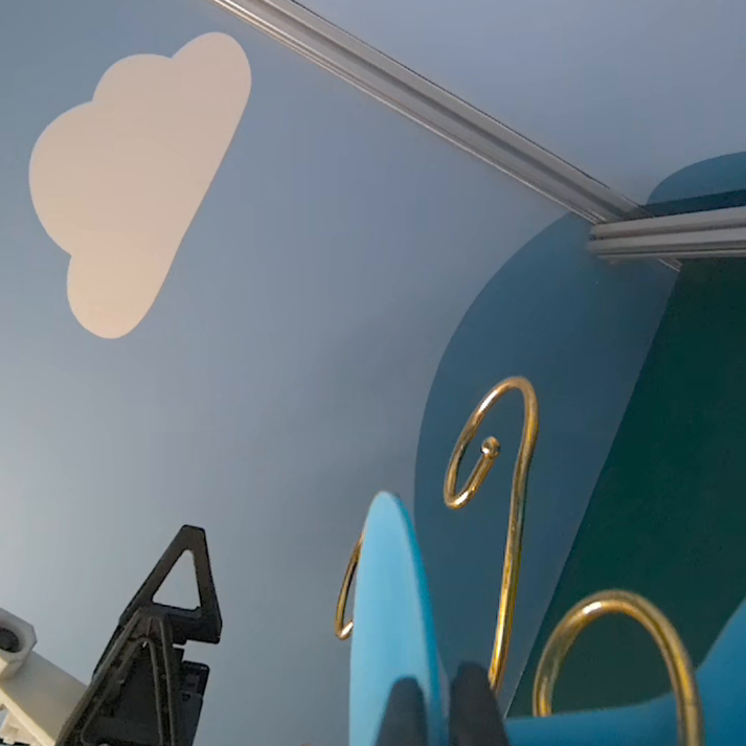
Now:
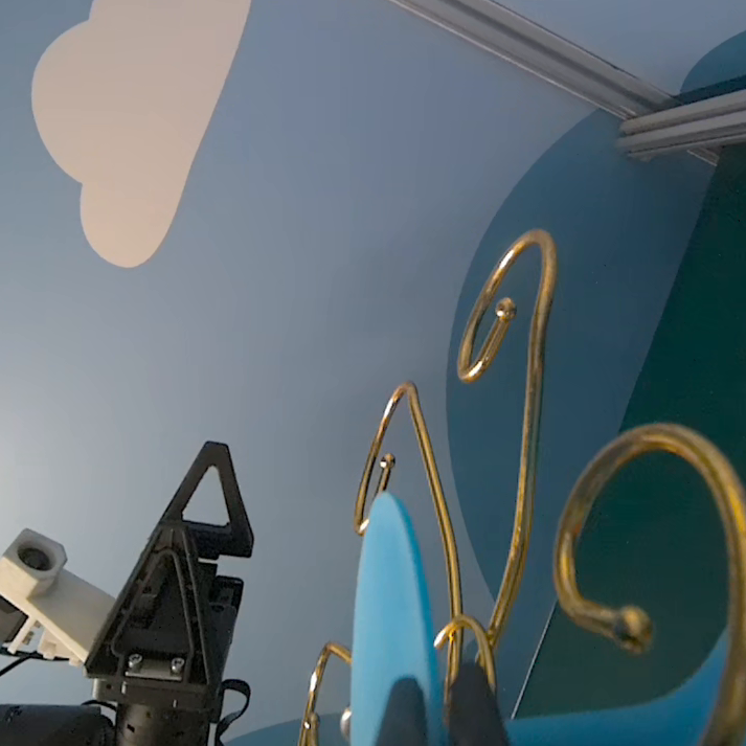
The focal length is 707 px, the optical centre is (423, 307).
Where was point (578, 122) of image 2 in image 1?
[550, 224]
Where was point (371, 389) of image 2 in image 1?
[342, 471]
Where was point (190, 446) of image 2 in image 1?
[163, 528]
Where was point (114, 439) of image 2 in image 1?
[81, 510]
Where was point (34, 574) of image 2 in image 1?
[3, 656]
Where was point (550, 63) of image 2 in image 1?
[529, 168]
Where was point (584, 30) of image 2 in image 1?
[561, 143]
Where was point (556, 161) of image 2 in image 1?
[530, 259]
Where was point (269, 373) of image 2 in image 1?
[242, 450]
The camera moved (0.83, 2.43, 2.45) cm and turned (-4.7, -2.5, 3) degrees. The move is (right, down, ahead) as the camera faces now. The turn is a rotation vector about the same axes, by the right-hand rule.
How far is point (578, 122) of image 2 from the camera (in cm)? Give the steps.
In image 1: (550, 224)
Lens distortion: small, but non-square pixels can throw off triangulation
Depth by eye ≈ 77.8 cm
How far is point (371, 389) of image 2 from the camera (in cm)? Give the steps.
In image 1: (342, 471)
Lens distortion: small, but non-square pixels can throw off triangulation
Depth by eye ≈ 76.9 cm
